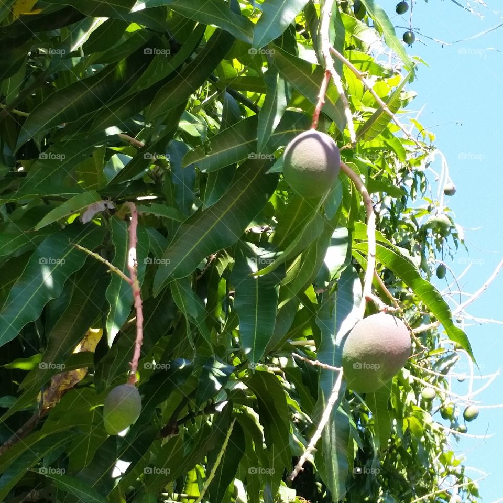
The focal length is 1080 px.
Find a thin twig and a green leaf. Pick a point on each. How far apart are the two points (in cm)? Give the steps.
Thin twig: pixel (134, 292), depth ≈ 111.6 cm
Green leaf: pixel (330, 354), depth ≈ 121.4 cm
Difference across the image ≈ 22.3 cm
Depth difference = 121.4 - 111.6 = 9.8 cm
Straight-line distance = √(difference across the image² + depth difference²) = √(22.3² + 9.8²) = 24.4 cm
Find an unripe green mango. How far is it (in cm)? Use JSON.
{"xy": [311, 163], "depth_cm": 103.0}
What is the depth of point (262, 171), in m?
1.328
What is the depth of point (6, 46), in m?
1.499
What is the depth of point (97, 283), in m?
1.464
